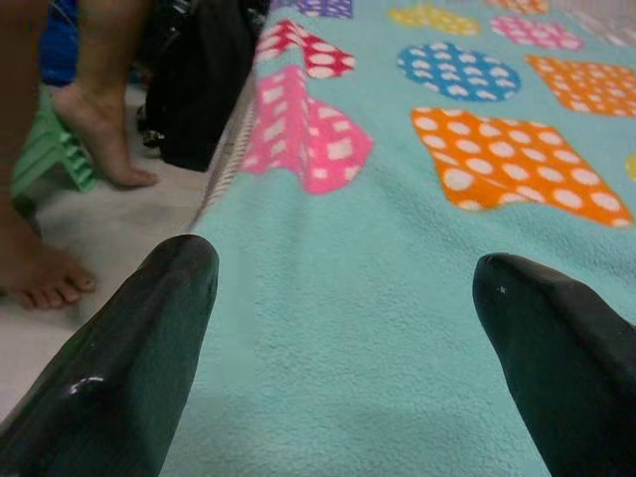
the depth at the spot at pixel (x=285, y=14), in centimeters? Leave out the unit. 49.0
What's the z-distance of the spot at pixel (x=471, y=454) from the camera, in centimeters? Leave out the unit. 15.2
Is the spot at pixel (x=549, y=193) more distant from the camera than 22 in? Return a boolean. False
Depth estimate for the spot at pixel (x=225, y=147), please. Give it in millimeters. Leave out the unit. 343
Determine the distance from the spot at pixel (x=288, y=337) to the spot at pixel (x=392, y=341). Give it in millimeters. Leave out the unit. 46
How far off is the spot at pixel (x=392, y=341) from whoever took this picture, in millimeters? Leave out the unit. 182
